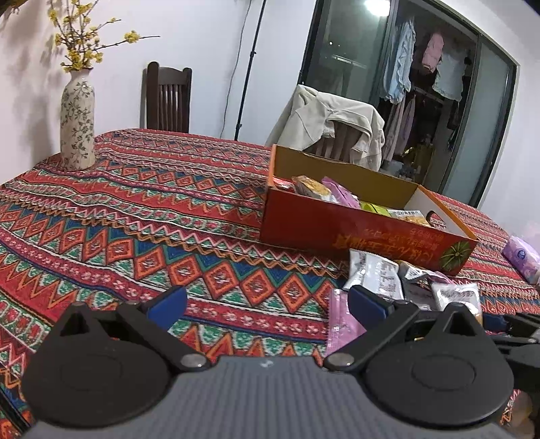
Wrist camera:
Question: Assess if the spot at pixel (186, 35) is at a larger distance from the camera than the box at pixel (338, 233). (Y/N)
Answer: Y

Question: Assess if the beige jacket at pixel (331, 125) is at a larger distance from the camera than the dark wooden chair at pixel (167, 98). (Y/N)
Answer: Y

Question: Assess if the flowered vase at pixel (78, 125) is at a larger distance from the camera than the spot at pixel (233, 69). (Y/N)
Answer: N

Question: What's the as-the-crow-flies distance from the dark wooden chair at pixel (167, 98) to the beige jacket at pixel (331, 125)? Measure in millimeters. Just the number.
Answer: 777

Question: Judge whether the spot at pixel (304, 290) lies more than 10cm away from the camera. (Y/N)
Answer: Y

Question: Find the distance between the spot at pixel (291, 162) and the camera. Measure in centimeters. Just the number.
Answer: 46.6

